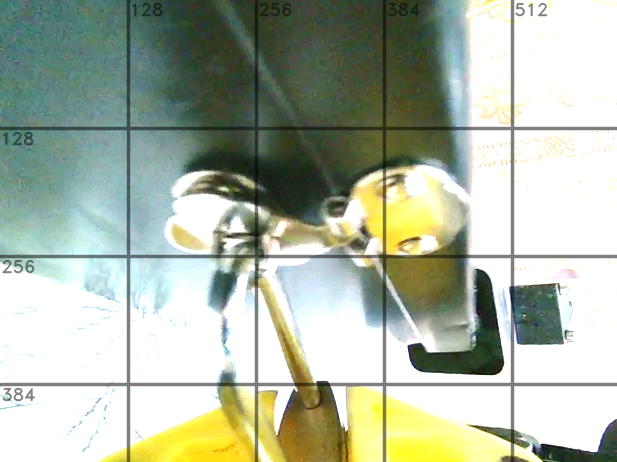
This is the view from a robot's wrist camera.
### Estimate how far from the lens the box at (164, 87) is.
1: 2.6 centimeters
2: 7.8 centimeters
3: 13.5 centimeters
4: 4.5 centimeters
4

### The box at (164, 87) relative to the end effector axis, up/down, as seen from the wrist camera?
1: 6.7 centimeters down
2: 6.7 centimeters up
2

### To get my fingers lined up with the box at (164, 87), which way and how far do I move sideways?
1.6 centimeters left

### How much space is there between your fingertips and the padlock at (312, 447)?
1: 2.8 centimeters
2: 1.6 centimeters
2

